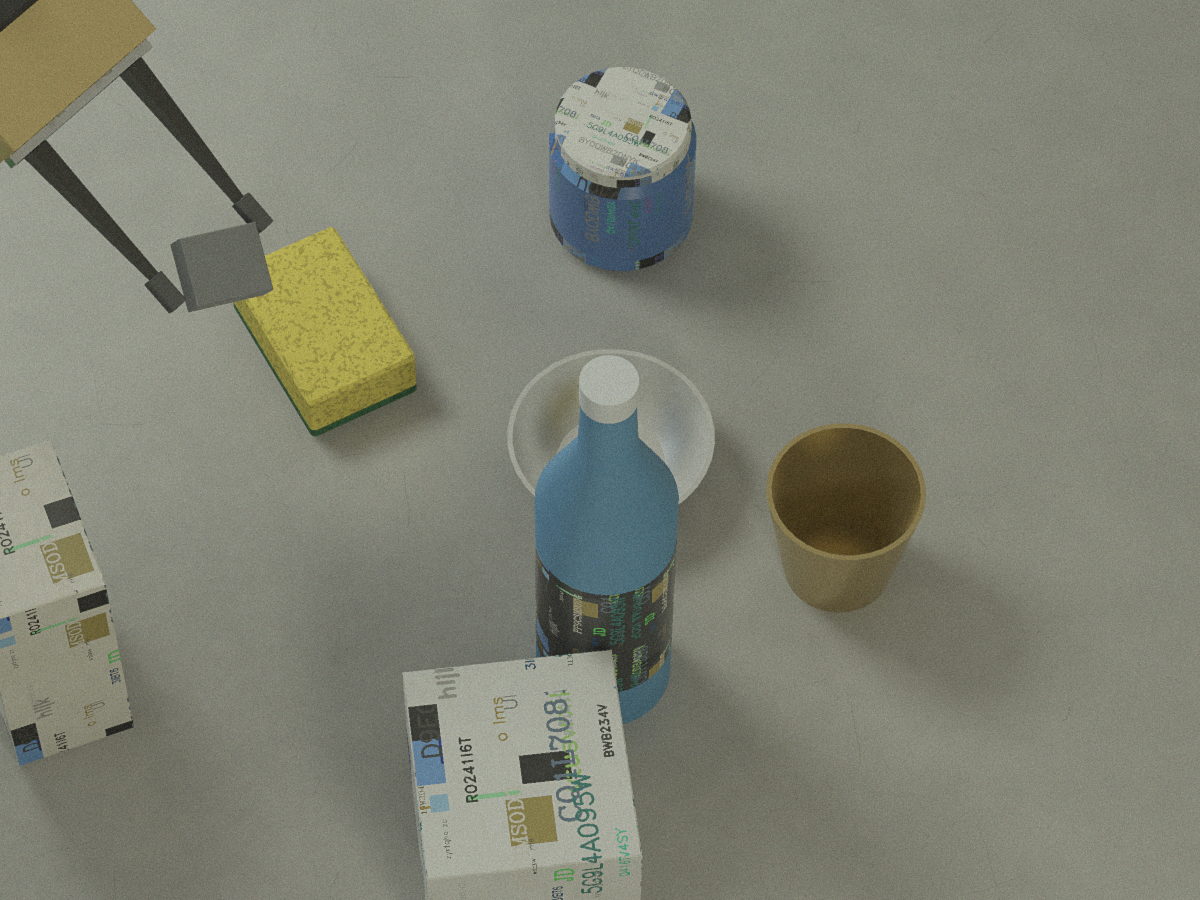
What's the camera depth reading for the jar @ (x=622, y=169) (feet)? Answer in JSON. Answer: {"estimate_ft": 7.4}
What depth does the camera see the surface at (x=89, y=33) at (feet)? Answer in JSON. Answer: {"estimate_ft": 6.6}
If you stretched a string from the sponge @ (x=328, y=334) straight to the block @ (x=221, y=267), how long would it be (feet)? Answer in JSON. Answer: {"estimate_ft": 0.8}
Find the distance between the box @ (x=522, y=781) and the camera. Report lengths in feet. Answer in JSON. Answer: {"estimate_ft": 6.8}
